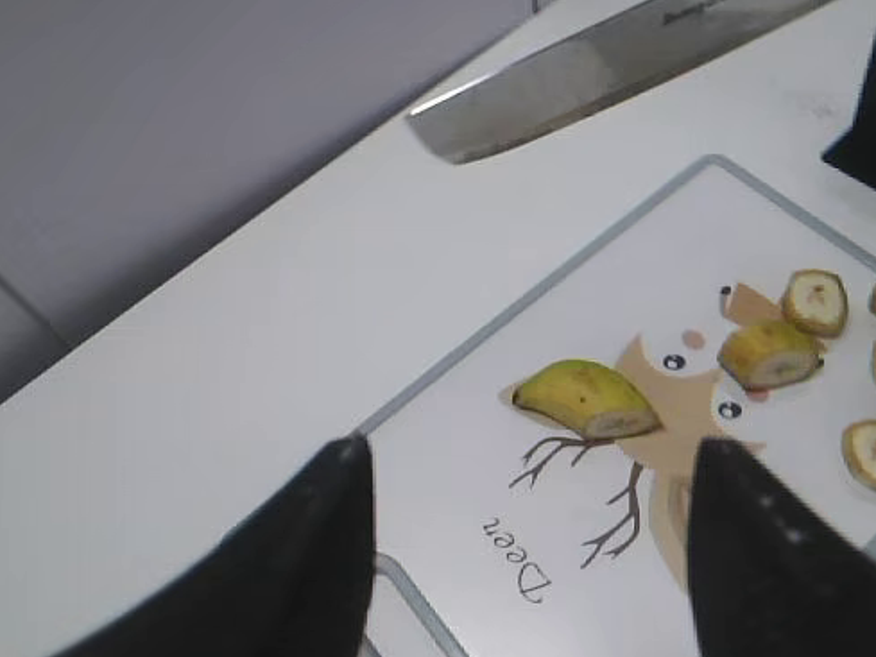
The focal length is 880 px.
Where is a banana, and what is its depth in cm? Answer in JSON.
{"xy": [583, 394], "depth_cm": 44.4}
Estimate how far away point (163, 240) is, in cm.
57.0
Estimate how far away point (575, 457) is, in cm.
45.5
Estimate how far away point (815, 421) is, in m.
0.444
